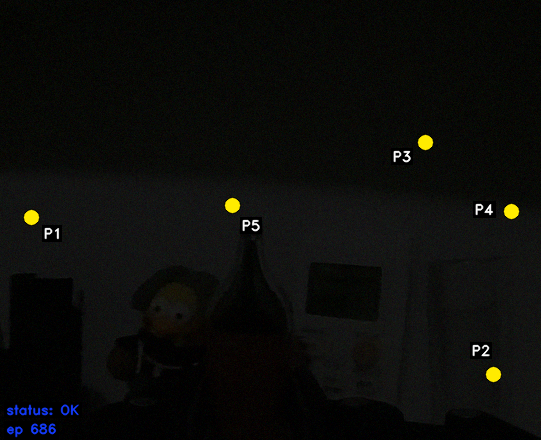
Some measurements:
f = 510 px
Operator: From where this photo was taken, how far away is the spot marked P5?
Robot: 0.204 metres.
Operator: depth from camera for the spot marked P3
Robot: 0.191 metres.
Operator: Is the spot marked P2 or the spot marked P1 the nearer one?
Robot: The spot marked P2.
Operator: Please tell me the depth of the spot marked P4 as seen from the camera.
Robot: 0.183 metres.
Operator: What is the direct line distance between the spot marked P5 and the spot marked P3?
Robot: 0.080 metres.
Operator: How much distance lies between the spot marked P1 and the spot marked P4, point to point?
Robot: 0.209 metres.
